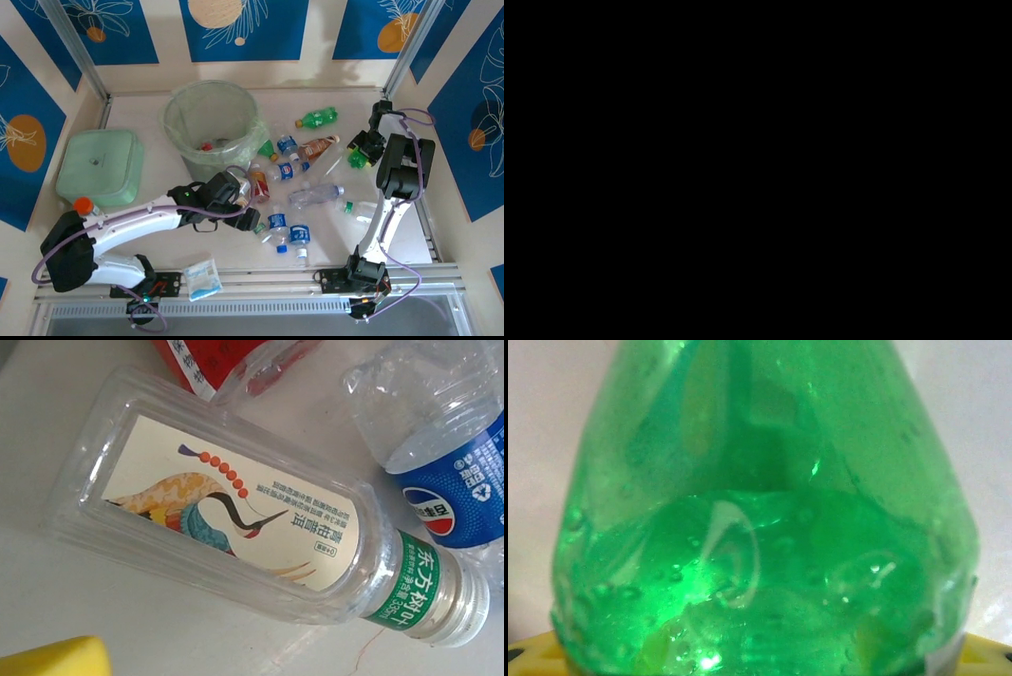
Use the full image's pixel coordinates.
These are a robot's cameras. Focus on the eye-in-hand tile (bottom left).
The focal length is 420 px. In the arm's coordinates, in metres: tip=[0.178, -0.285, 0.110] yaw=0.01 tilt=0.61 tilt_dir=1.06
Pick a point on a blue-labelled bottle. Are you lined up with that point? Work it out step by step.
Blue-labelled bottle: pixel (476, 484)
Going straight down, the gripper lands at: (270, 619)
Gap right in the image ≈ 0.079 m
Gap up in the image ≈ 0.046 m
Image right, in the arm's axes = (cos(yaw), sin(yaw)) = (cos(0.01), sin(0.01)) = (1.000, 0.010)
Image up, in the arm's axes = (-sin(yaw), cos(yaw)) = (-0.010, 1.000)
Move = gap right × image right + gap up × image up = 0.079 × (1.000, 0.010) + 0.046 × (-0.010, 1.000) = (0.079, 0.047) m
New position = tip + move = (0.178, -0.285) + (0.079, 0.047) = (0.257, -0.238) m
Distance to move = √(0.079² + 0.047²) = 0.092 m
Lined up (within 0.02 m)? 0.092 ≥ 0.02, so no
